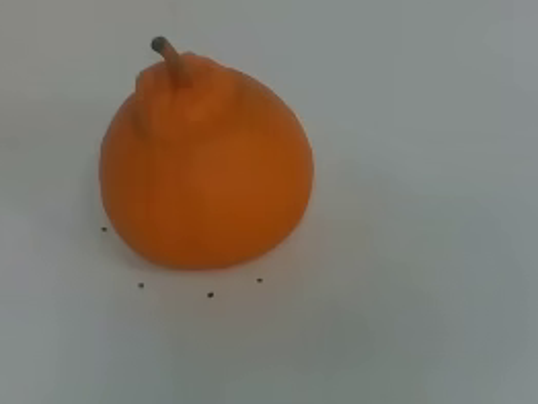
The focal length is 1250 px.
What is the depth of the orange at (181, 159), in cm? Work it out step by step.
Actual size ≈ 8.3 cm
Edge pixels: (112, 125), (301, 220)
Size in the image = √((301 − 112)² + (220 − 125)²) = 212 px
Distance = focal length × actual size ÷ size in the image = 1250 × 8.3 ÷ 212 = 48.9 cm
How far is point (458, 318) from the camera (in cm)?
49.8
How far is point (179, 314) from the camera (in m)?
0.503
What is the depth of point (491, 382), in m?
0.475
